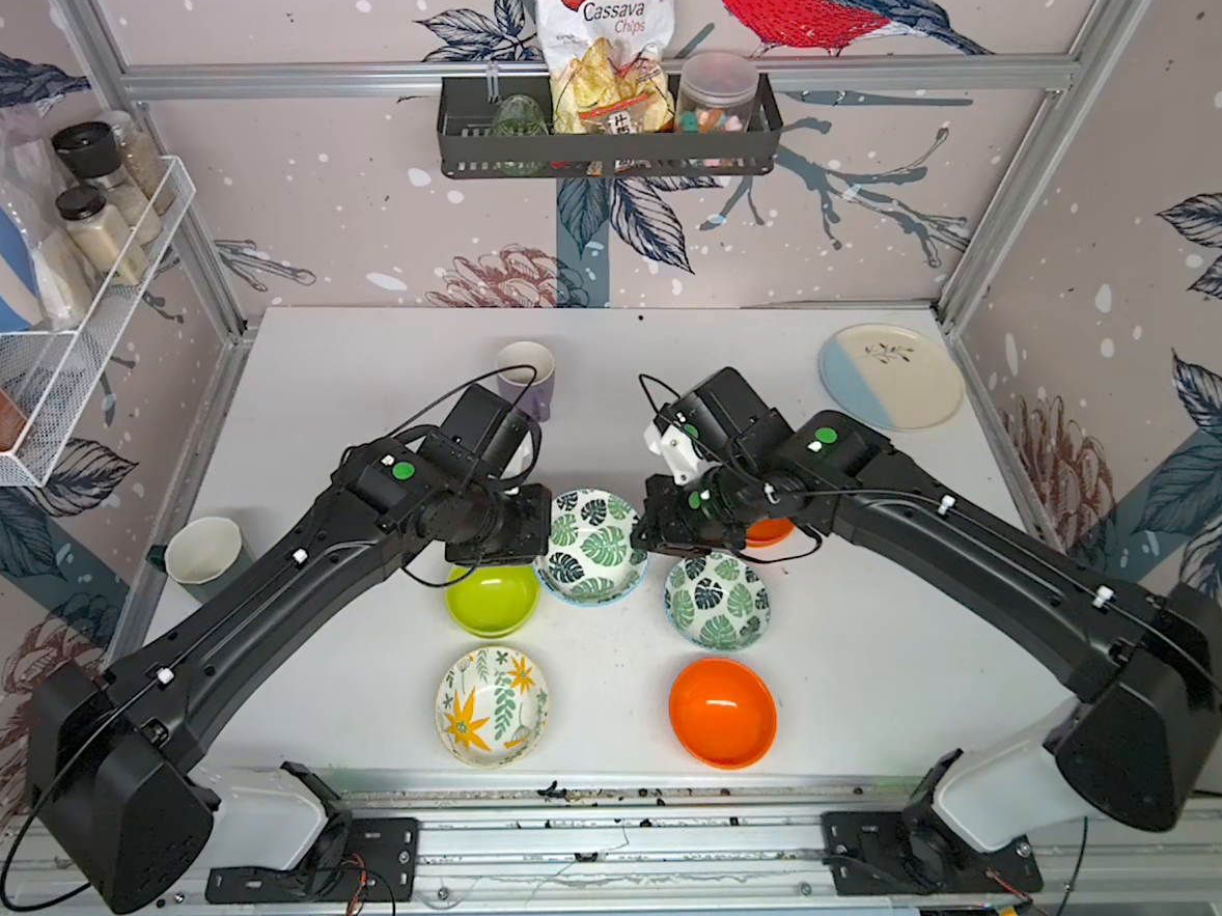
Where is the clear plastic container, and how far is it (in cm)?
(718, 87), 83.0 cm
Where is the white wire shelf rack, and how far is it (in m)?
(39, 368), 0.757 m
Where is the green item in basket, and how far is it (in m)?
(508, 121), 0.934 m
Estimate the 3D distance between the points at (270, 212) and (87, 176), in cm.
31.3
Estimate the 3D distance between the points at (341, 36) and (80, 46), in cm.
30.0
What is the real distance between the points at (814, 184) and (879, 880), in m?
0.88
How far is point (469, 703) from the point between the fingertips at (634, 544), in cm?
26.7
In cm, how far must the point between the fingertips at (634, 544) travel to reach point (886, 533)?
29.9
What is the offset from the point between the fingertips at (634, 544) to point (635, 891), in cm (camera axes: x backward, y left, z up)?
3.7, 0.3, -33.0
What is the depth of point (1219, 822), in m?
0.78
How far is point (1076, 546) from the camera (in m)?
0.99
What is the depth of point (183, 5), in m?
0.90
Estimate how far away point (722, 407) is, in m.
0.60
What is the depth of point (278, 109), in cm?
101.2
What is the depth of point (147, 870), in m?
0.42
